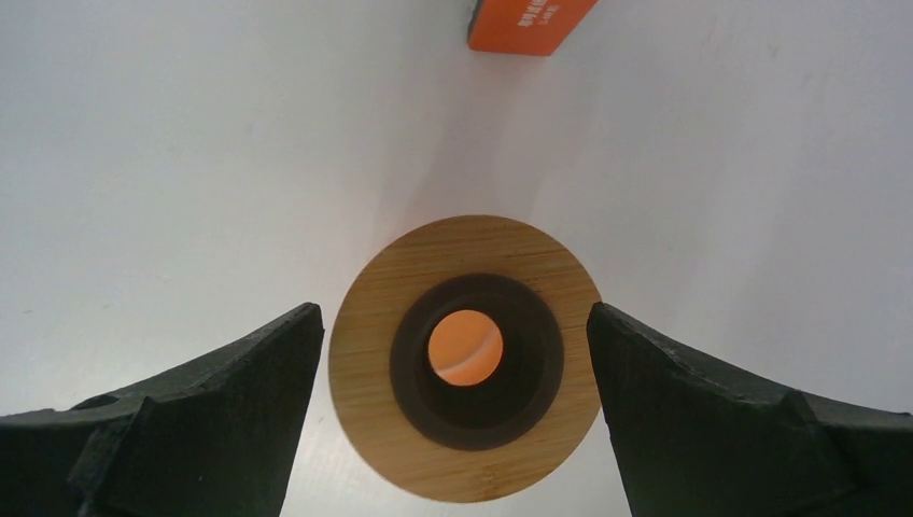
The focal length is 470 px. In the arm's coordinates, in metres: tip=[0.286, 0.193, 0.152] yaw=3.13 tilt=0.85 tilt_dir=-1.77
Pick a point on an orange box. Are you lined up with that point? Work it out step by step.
Orange box: at (515, 26)
Where the gripper would land if lowered vertically: (452, 308)
Error right in the picture ≈ 0.055 m
Error up in the picture ≈ 0.138 m
Picture right, in the arm's axes = (cos(yaw), sin(yaw)) = (cos(3.13), sin(3.13)) = (-1.000, 0.012)
Picture up, in the arm's axes = (-sin(yaw), cos(yaw)) = (-0.012, -1.000)
Move = error right * picture right + error up * picture up = 0.055 * (-1.000, 0.012) + 0.138 * (-0.012, -1.000) = (-0.057, -0.137) m
New position = tip + move = (0.286, 0.193) + (-0.057, -0.137) = (0.229, 0.056) m
Distance to move = sqrt((-0.057)^2 + (-0.137)^2) = 0.148 m
Lined up (within 0.02 m)? 0.148 >= 0.02, so no
